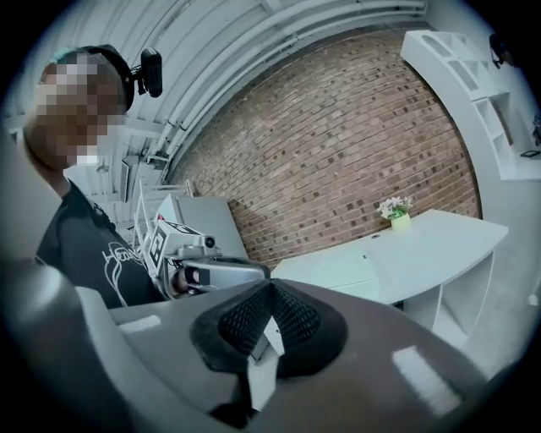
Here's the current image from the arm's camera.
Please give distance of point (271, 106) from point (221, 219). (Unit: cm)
They're about 109.9 centimetres apart.
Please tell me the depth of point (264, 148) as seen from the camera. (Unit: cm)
I'd say 102.5 centimetres.
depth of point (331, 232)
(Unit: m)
About 0.878 metres.
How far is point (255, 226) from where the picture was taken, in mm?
Estimated at 1177 millimetres.
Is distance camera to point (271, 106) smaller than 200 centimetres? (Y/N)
Y.
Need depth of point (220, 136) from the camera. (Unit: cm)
Point (220, 136) sits about 123.4 centimetres away.
